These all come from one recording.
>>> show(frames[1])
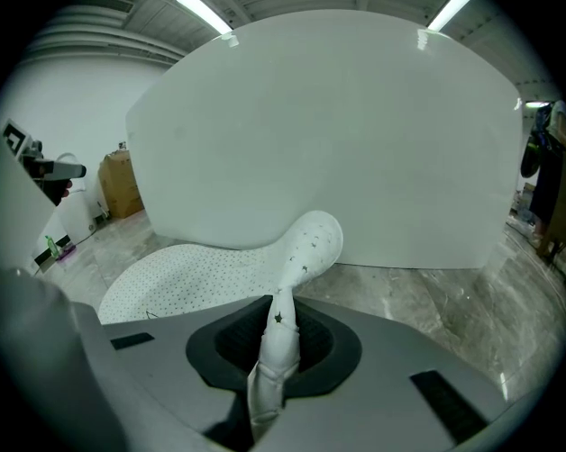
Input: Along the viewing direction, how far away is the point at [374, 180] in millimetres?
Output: 212 mm.
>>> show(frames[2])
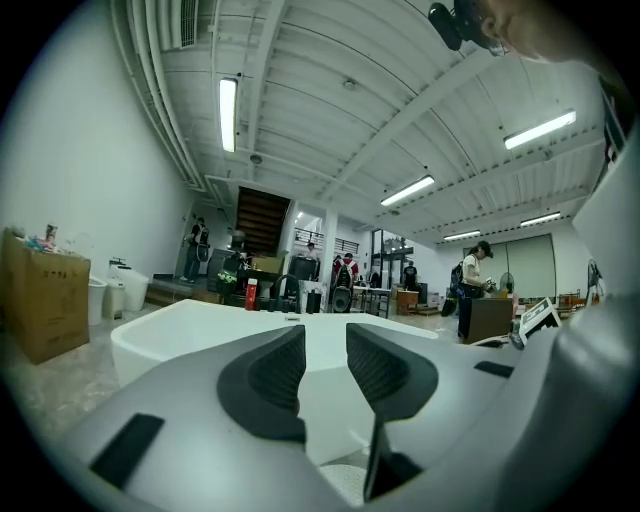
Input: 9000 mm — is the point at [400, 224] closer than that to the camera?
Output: Yes.
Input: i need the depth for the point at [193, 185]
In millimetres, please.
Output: 2633 mm.
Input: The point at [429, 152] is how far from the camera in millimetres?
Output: 1769 mm.
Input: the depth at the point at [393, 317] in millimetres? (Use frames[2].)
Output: 3851 mm.
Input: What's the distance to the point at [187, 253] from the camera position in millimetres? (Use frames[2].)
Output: 2903 mm.
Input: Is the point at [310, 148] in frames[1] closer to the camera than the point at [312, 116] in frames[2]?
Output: Yes.
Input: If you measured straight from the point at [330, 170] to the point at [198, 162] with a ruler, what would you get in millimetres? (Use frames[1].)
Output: 300 mm.
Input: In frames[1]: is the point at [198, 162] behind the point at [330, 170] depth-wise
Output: Yes.
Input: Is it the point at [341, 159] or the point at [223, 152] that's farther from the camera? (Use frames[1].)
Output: The point at [223, 152].
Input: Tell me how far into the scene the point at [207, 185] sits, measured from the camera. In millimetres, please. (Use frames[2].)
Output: 2783 mm.
